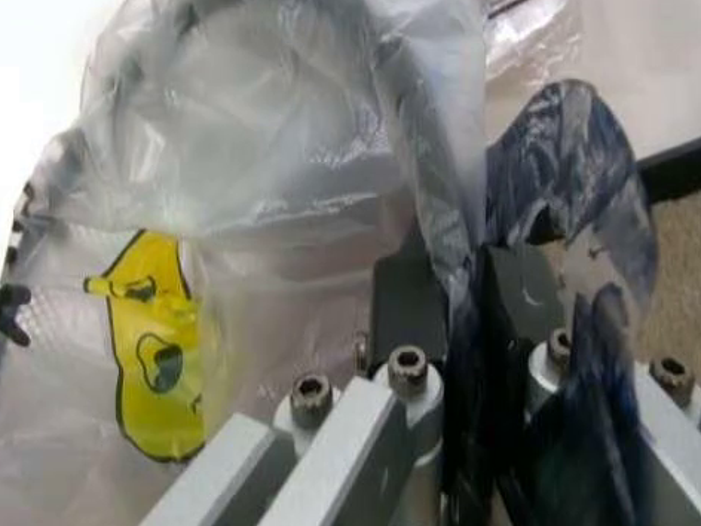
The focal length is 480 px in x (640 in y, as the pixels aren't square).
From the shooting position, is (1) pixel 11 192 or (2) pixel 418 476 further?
(1) pixel 11 192

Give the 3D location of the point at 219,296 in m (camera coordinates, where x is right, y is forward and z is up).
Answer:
(-0.045, 0.173, -0.009)

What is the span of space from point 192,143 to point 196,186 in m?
0.012

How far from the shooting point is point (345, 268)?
0.153 metres

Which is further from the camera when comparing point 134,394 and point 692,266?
point 692,266

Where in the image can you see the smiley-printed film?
[266, 144]

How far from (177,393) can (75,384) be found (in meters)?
0.041

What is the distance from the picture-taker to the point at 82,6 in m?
0.511

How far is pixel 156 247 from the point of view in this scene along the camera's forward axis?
195 millimetres

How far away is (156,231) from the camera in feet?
0.618

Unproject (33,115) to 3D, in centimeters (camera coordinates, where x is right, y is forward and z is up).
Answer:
(-37.1, 59.3, 13.1)

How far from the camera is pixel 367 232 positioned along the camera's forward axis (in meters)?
0.147

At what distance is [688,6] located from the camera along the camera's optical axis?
0.405 metres

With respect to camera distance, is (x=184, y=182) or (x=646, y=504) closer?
(x=646, y=504)

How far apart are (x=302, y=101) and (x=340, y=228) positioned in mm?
31

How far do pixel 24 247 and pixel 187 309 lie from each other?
75 millimetres

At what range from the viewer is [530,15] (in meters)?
0.379

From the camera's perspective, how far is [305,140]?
0.486 ft
